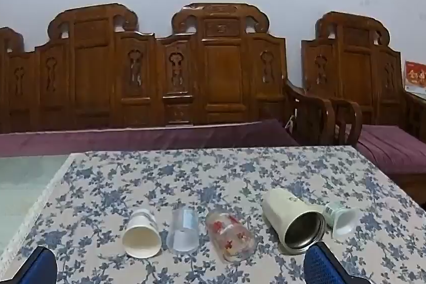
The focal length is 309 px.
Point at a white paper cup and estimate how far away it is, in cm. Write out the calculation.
Location: (142, 235)
Edge pixels: (121, 239), (158, 229)
Span in the image = √((158 - 121)² + (239 - 229)²) = 38 px
Actual span ≈ 6.9 cm
Depth = focal length · actual span / span in the image = 309 · 6.9 / 38 = 56.1 cm
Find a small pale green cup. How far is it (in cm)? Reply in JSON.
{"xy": [342, 218], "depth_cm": 56.6}
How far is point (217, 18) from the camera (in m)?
1.510
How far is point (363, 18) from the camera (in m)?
1.448
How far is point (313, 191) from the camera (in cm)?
73.1
